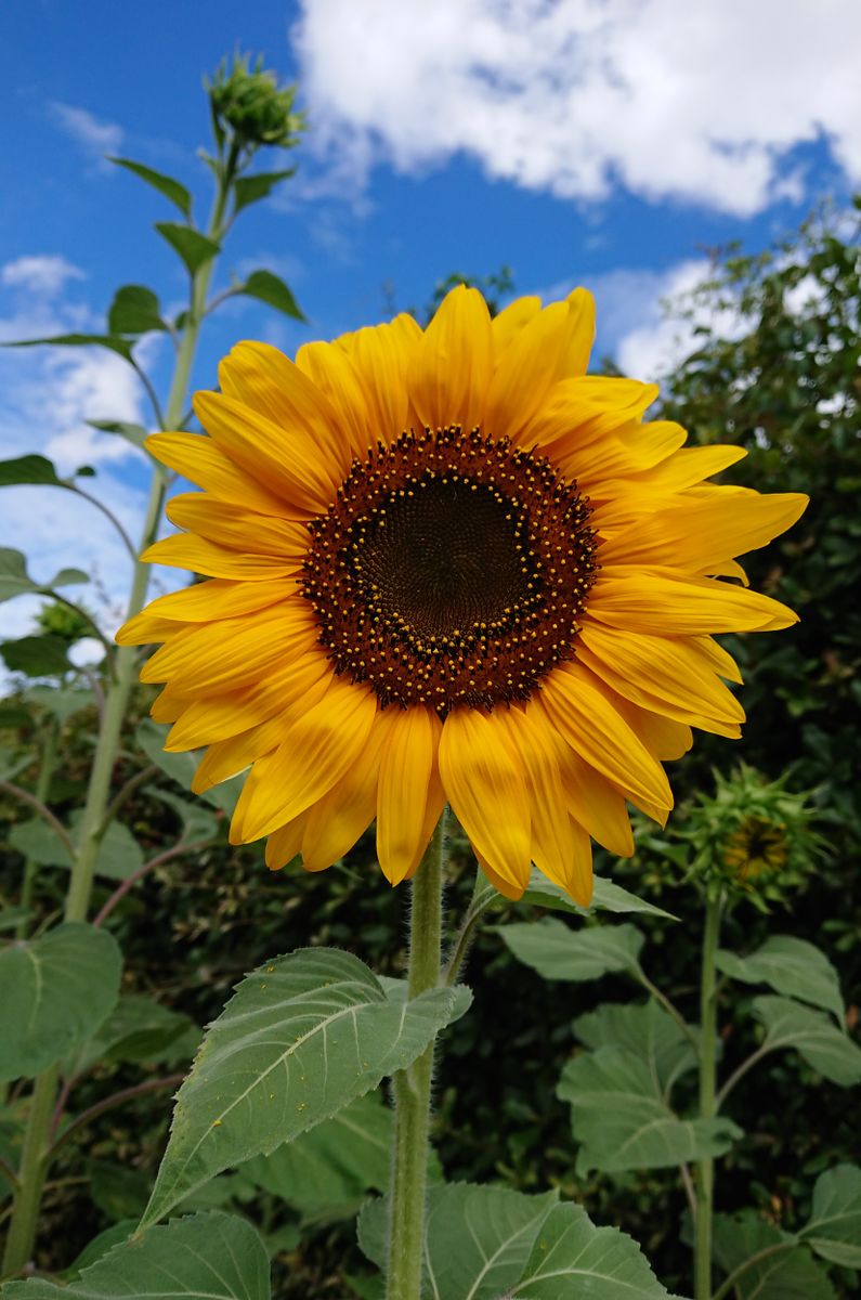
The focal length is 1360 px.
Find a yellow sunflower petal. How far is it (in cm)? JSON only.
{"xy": [680, 603], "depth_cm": 43.0}
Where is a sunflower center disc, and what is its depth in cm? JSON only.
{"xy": [452, 571], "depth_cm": 47.3}
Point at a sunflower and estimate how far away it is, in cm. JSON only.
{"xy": [451, 594], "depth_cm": 47.0}
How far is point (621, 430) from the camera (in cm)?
45.2
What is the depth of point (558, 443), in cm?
45.3
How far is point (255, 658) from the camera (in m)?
0.434
